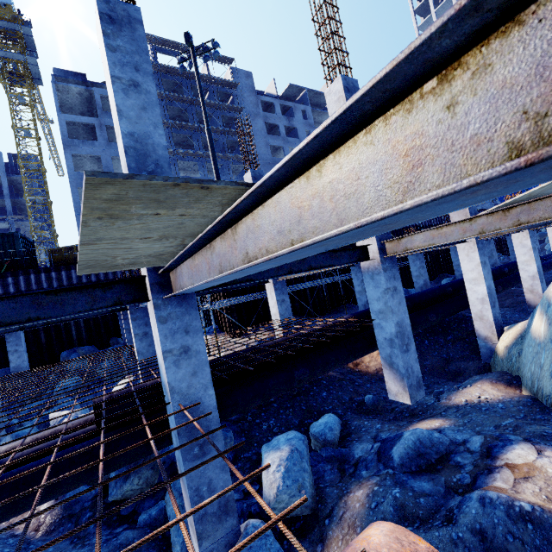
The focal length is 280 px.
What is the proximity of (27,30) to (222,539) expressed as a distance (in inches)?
2513

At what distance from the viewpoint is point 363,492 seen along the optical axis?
4.56m

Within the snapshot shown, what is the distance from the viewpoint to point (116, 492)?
542 centimetres

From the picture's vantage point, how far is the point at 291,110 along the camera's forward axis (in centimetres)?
5178

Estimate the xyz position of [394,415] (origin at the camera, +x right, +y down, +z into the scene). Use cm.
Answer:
(322, 379, 750)

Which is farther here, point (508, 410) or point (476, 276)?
point (476, 276)

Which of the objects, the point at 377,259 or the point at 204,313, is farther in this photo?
the point at 204,313

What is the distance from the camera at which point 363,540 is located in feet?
6.28

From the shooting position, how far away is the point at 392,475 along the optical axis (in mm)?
4703

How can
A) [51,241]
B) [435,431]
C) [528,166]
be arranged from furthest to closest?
1. [51,241]
2. [435,431]
3. [528,166]

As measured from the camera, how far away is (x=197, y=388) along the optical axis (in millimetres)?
4004

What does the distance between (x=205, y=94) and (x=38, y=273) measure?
131 ft

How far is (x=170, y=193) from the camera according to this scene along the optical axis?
4.14 ft

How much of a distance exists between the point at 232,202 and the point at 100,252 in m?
1.23

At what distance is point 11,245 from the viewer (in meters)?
17.1

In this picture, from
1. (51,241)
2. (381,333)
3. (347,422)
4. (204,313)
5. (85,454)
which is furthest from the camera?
(51,241)

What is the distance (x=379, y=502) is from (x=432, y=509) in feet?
2.39

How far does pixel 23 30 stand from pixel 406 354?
63679 millimetres

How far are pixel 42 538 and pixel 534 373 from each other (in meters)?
10.9

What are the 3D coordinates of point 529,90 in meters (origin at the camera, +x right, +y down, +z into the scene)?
(0.56, -0.41, 0.61)

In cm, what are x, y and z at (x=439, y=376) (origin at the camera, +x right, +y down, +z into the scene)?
(591, 363, 998)

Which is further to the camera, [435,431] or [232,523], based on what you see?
[435,431]

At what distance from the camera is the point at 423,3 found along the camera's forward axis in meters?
62.2
